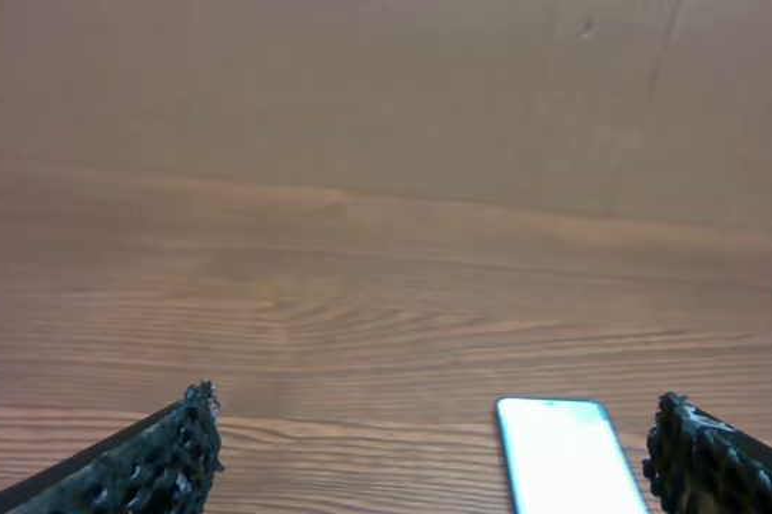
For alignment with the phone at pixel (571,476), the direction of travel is right.
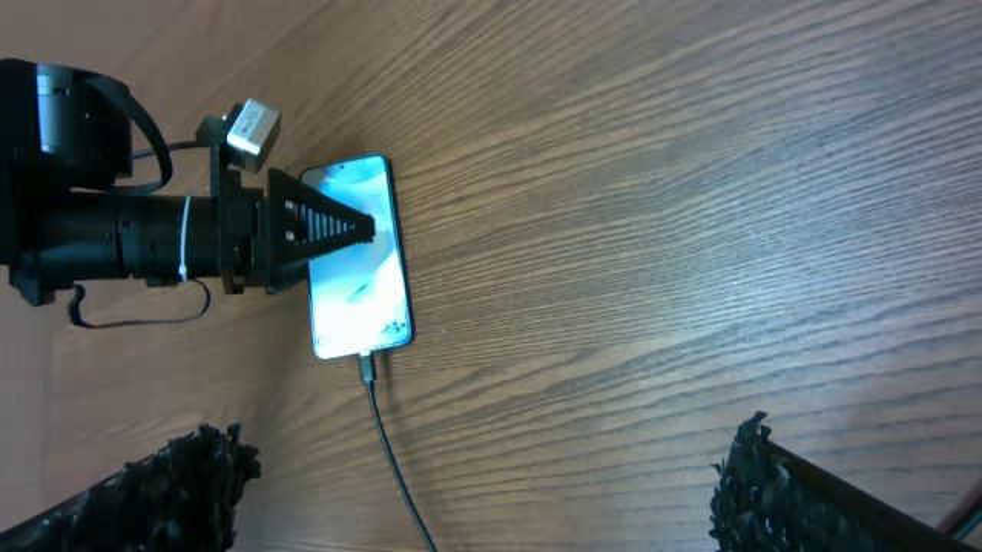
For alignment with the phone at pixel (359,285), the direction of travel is left.
